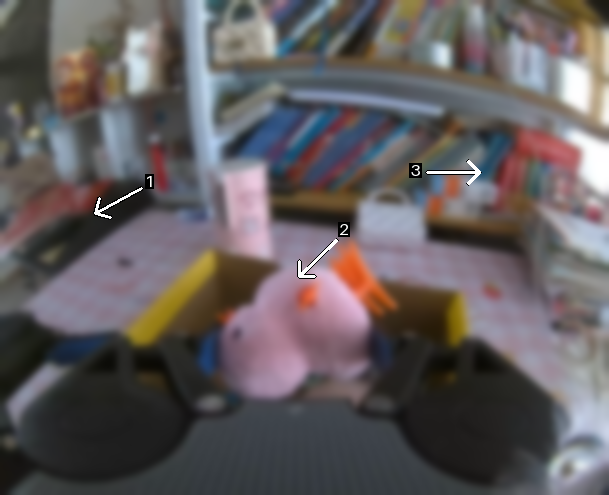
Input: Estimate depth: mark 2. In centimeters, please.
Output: 11.3 cm
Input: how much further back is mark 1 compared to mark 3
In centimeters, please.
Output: 7.8 cm
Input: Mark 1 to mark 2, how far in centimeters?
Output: 68.3 cm
